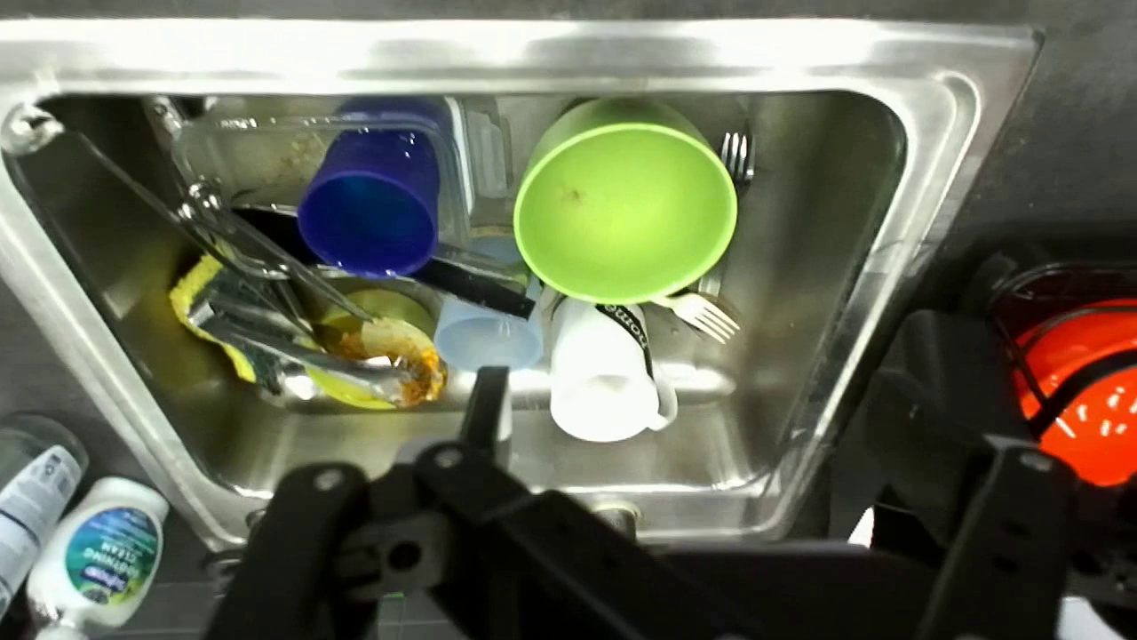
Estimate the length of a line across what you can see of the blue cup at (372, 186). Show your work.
Real span ≈ 7.3 cm
Endpoints: (310, 182), (439, 191)
Span in the image = √((439 - 310)² + (191 - 182)²) = 129 px
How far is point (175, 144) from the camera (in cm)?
41.0
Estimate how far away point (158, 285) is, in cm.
46.9
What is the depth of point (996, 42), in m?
0.301
